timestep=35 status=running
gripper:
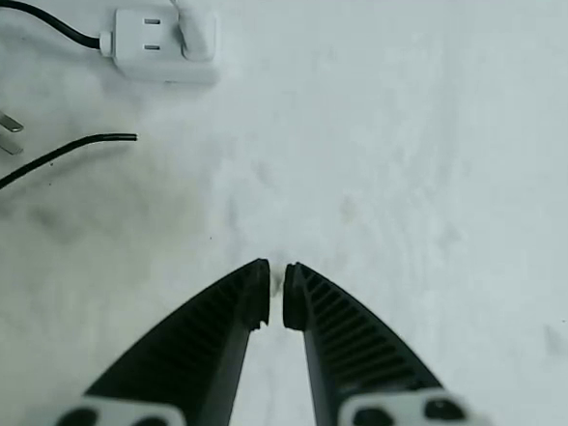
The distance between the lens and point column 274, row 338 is 0.209 m.
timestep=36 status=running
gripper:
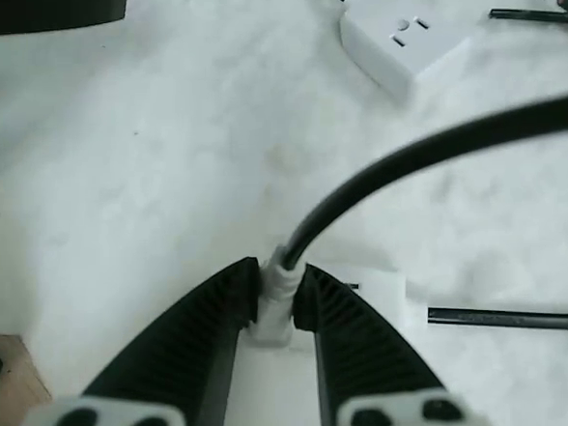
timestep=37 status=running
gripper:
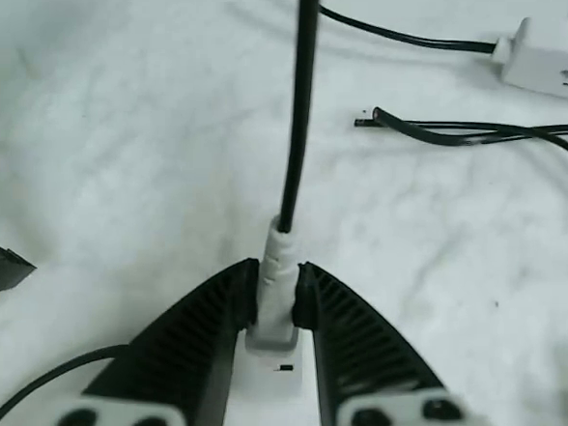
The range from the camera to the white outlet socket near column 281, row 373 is 0.173 m.
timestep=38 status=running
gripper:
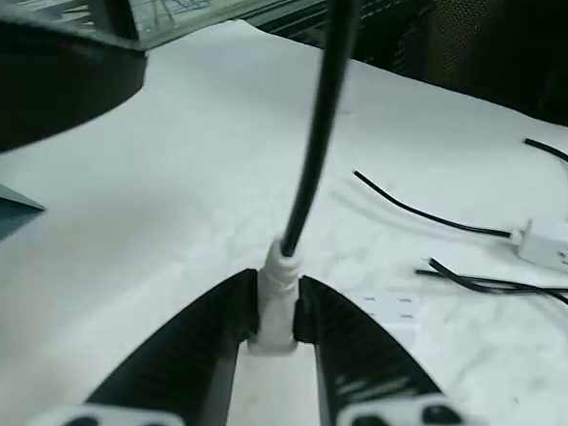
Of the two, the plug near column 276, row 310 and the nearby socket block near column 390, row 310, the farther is the nearby socket block.
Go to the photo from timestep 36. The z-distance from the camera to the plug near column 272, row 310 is 0.130 m.
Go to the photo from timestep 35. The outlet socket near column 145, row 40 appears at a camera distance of 0.196 m.
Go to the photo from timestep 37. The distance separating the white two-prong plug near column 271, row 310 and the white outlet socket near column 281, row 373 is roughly 0.055 m.
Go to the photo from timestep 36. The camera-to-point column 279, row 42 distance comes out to 0.219 m.
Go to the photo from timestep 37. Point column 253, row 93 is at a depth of 0.242 m.
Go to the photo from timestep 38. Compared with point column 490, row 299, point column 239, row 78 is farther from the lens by 0.285 m.
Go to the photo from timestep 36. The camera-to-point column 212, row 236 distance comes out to 0.185 m.
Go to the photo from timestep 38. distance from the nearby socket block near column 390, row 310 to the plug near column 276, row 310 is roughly 0.166 m
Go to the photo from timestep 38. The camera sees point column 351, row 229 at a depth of 0.352 m.
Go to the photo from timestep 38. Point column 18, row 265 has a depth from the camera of 0.347 m.
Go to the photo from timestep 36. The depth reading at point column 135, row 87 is 0.224 m.
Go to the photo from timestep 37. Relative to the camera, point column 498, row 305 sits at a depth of 0.175 m.
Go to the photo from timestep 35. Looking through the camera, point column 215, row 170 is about 0.213 m away.
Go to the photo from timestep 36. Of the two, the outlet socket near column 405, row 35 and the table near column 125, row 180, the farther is the table.
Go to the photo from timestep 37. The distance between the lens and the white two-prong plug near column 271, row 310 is 0.130 m.
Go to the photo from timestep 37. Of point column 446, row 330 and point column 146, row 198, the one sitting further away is point column 146, row 198.
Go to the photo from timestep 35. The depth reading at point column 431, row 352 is 0.212 m.
